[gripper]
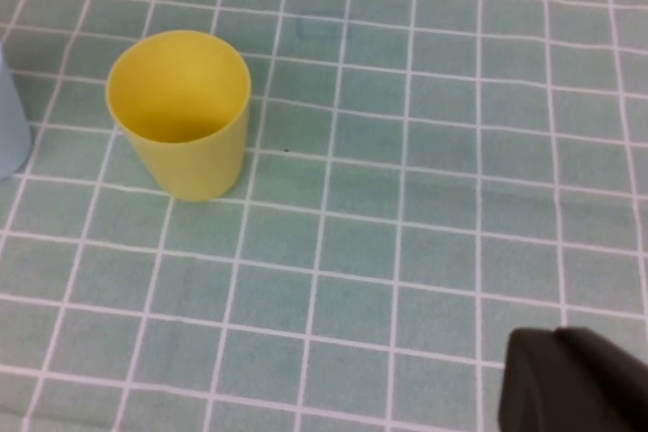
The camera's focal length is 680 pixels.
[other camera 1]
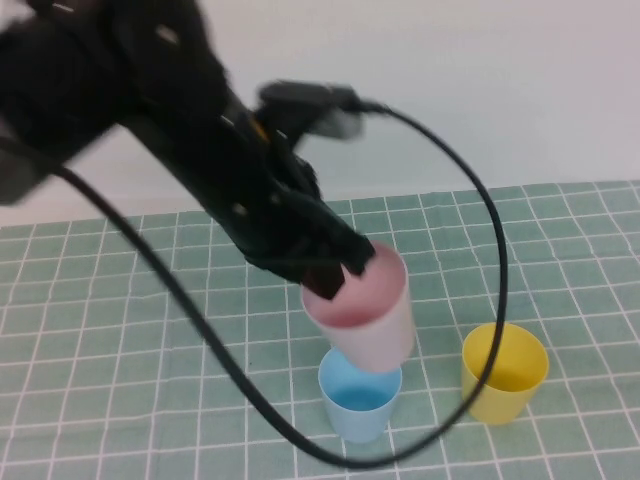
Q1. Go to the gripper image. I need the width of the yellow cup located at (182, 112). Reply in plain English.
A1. My estimate is 7.6 cm.

